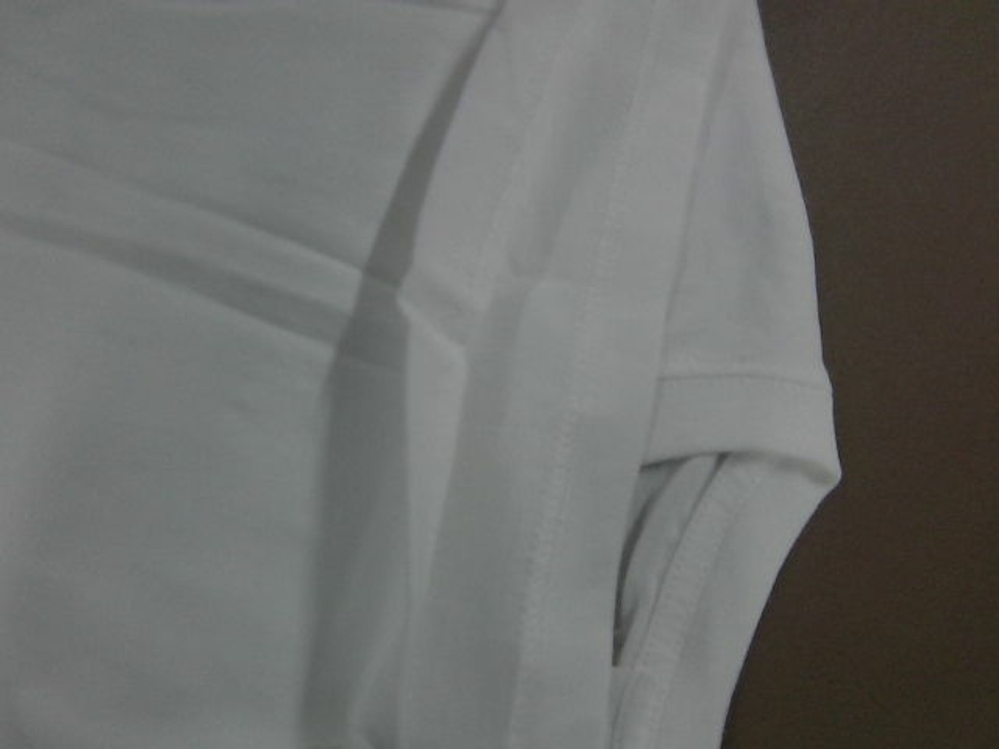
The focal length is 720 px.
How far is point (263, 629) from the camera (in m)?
0.16
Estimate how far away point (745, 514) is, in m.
0.18
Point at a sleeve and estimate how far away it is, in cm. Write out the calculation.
Pixel: (740, 467)
Edges: (661, 371), (831, 402)
Apparent size = sqrt((831 - 661)^2 + (402 - 371)^2) = 173 px
Real size ≈ 4.8 cm
Distance = focal length * real size / apparent size = 720 * 4.8 / 173 = 20.0 cm
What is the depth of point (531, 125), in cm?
19.2
